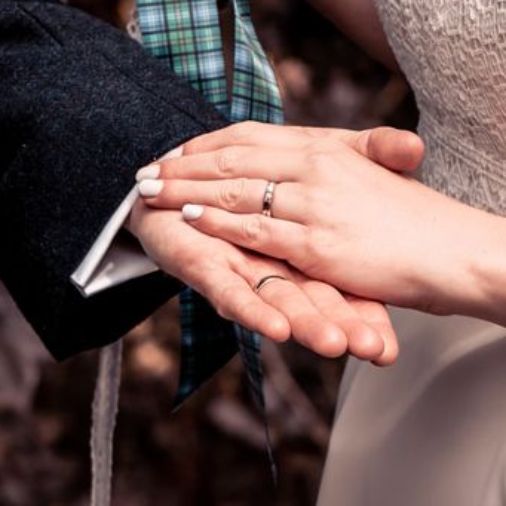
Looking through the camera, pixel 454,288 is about 759 mm away.
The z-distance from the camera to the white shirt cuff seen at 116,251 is 856 mm.
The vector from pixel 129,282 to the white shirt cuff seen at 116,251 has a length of 19 mm.
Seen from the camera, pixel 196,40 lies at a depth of 938 mm.
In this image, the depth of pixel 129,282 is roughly 861 mm.
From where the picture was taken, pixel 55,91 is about 853 mm away.
